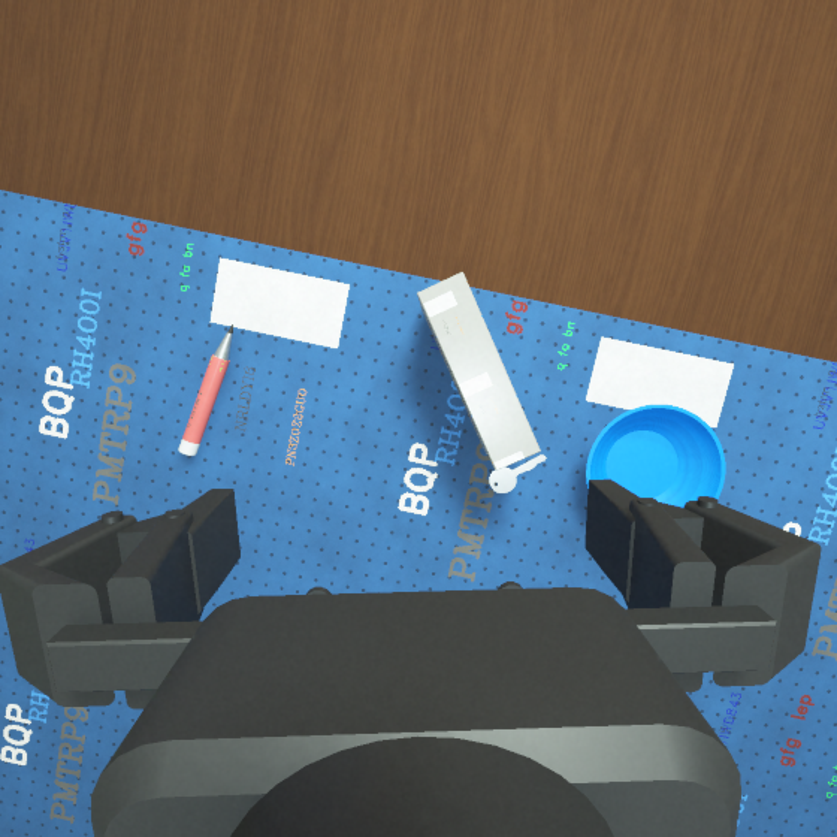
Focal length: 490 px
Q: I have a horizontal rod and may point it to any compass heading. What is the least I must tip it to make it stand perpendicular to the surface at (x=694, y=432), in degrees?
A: 37
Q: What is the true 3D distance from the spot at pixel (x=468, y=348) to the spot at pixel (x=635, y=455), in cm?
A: 20.6
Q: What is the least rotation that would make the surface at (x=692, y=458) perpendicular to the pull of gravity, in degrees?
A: 46
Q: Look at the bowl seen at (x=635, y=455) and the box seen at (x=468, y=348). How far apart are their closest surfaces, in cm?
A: 5.7
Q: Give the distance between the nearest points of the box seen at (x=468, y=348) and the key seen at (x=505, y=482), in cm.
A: 2.3
